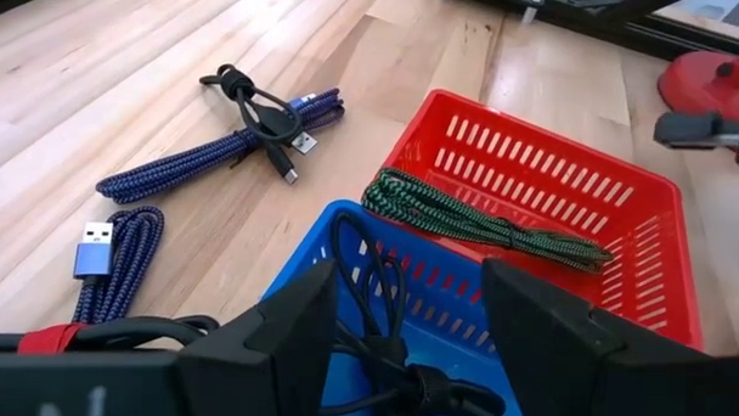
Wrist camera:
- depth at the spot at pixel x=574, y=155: 9.0 inches
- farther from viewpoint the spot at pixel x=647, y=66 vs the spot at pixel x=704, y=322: the spot at pixel x=647, y=66
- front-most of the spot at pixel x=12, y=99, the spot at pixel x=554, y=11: the spot at pixel x=12, y=99
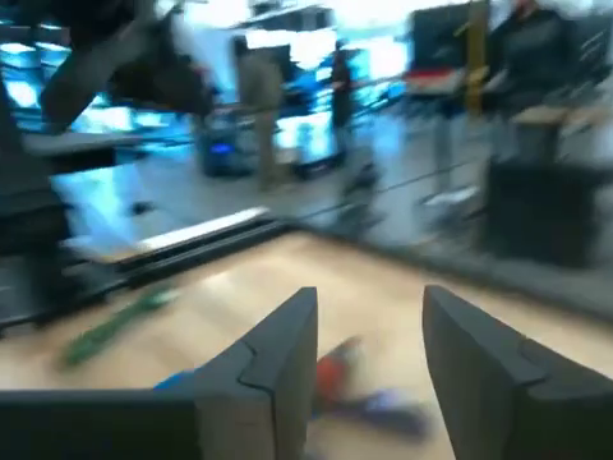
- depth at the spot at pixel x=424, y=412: 12.5 inches
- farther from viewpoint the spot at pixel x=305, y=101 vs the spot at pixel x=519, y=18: the spot at pixel x=305, y=101
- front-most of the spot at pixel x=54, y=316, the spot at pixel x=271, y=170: the spot at pixel x=54, y=316
